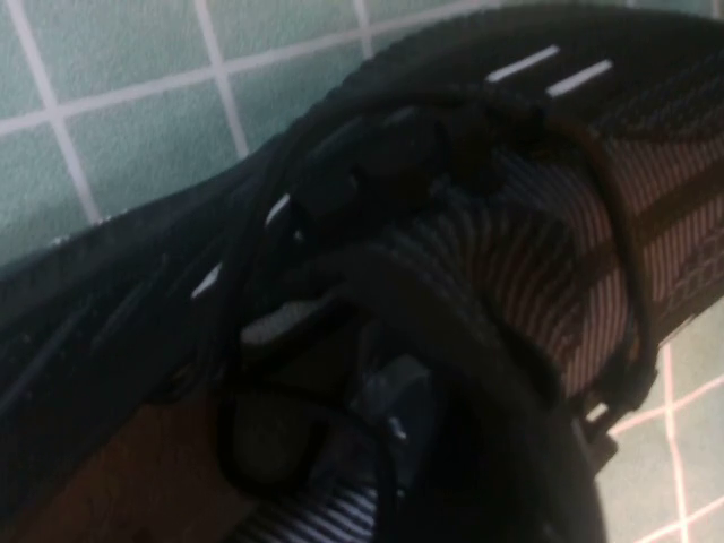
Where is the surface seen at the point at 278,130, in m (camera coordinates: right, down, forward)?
(-0.022, -0.044, 0.192)

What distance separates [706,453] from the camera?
26.5 cm

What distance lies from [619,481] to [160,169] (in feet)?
0.632

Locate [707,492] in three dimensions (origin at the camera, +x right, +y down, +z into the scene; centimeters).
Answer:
(13.5, 8.0, 26.8)

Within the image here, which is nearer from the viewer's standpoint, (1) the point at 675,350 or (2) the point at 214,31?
(2) the point at 214,31

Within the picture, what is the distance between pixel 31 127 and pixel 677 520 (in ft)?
0.846

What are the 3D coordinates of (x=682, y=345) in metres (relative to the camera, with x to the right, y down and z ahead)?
(0.119, 0.022, 0.254)

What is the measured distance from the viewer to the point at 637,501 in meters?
0.257

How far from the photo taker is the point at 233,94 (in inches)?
7.35

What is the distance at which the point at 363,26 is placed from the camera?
19.6 cm

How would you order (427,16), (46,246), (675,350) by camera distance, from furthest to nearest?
(675,350)
(427,16)
(46,246)

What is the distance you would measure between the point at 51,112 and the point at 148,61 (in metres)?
0.027

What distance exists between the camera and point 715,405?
26.3 cm

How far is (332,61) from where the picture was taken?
0.194 meters

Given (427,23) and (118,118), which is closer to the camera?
(118,118)

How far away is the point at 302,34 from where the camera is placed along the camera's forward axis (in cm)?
19.1

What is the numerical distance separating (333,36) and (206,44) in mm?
35

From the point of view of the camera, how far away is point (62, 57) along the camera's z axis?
0.562 ft

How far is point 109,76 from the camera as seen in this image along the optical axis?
0.576 feet

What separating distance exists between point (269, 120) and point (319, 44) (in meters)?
0.026

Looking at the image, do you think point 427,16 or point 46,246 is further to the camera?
point 427,16

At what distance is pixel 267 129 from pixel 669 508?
20.5cm

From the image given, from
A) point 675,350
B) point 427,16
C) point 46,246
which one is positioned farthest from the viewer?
point 675,350
